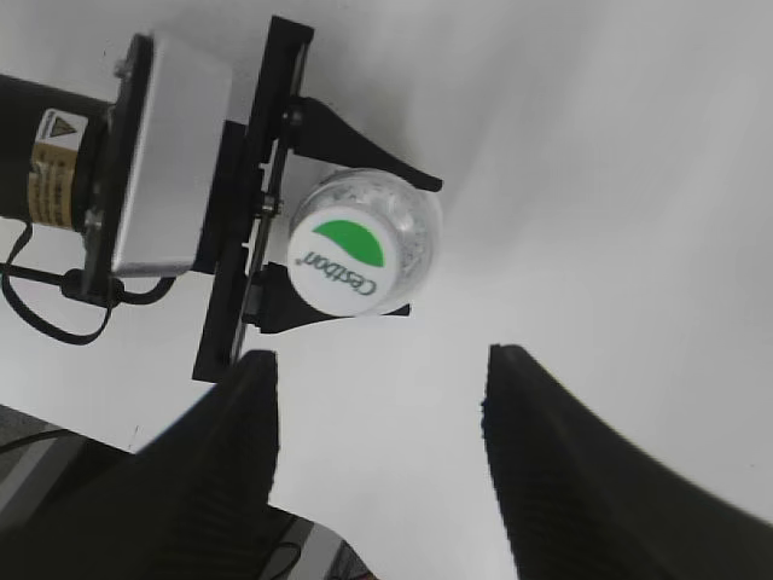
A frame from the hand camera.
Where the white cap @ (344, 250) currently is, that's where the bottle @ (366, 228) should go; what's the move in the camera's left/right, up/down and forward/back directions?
left: 0.6 centimeters, down: 0.6 centimeters, forward: 0.1 centimeters

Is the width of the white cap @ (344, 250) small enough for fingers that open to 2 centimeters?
no

